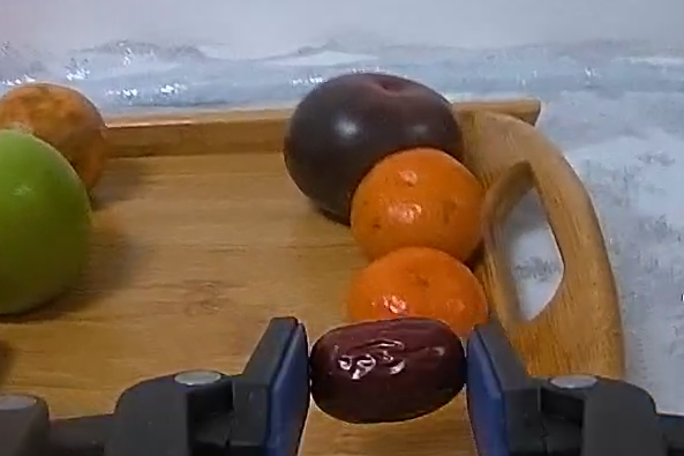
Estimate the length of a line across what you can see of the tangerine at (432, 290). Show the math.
Physical span ≈ 3.5 cm
Endpoints: (353, 278), (485, 299)
Span in the image = sqrt((485 - 353)^2 + (299 - 278)^2) = 134 px
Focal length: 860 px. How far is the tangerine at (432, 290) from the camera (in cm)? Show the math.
Distance from the camera = focal length * physical span / span in the image = 860 * 3.5 / 134 = 22.5 cm
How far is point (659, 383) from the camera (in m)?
0.22
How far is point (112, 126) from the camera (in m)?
0.37
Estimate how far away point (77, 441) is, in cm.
9.1
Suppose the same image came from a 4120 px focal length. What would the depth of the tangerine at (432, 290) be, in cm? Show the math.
Distance from the camera = focal length * physical span / span in the image = 4120 * 3.5 / 134 = 107.6 cm
